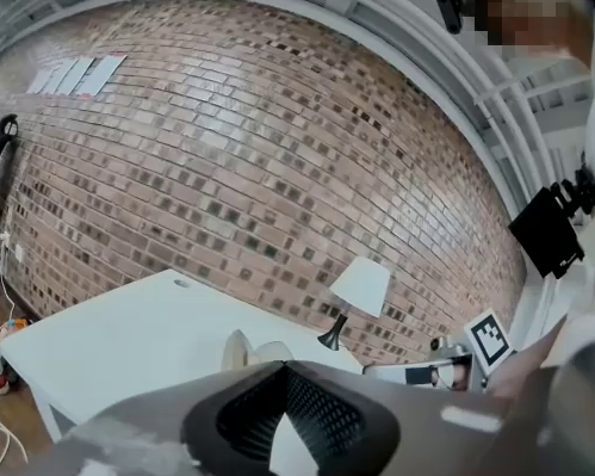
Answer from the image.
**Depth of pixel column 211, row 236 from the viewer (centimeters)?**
63.2cm

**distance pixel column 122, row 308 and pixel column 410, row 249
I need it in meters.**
1.097m

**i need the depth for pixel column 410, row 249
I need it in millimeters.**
840mm

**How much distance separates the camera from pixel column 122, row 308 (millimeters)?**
242mm

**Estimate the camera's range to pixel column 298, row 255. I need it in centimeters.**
70.9cm

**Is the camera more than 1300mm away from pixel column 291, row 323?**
No

